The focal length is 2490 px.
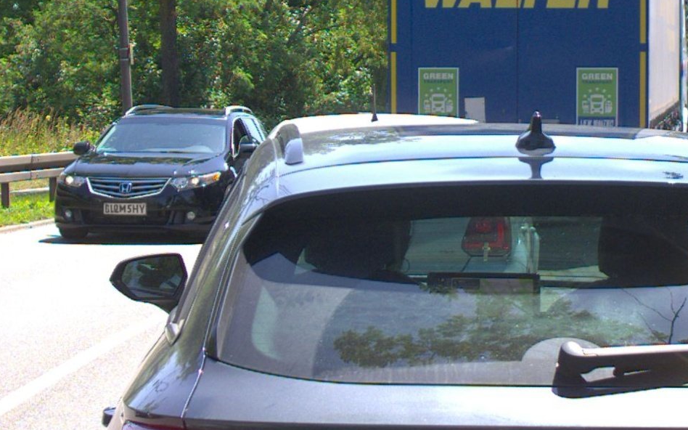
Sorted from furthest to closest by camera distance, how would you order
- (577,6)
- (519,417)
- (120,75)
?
(120,75)
(577,6)
(519,417)

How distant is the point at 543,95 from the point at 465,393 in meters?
20.2

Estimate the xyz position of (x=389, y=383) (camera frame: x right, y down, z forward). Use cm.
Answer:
(7, 27, 401)

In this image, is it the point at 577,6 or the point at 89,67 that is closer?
the point at 577,6

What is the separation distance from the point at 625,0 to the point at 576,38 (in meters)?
0.60

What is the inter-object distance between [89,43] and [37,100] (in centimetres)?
170

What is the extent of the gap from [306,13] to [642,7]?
113 ft

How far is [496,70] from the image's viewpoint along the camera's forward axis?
950 inches

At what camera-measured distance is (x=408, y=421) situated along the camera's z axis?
13.2 ft

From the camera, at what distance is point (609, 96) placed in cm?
2402

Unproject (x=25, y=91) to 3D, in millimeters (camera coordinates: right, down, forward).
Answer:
(-7007, -2706, 54566)

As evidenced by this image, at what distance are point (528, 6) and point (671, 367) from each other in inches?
789

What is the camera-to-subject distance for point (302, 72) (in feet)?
179

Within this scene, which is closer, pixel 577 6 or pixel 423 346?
pixel 423 346

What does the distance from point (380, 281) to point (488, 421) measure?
44 cm

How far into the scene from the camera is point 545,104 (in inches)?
950

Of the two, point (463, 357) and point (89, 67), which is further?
point (89, 67)

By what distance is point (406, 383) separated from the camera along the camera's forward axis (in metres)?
4.06

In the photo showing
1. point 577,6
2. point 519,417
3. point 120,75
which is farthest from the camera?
point 120,75

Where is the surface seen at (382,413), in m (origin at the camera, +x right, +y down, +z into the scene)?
(0.06, 0.32, 4.06)

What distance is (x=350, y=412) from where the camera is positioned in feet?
13.1

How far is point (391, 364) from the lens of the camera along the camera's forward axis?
3.99m

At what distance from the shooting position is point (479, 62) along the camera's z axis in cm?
2423
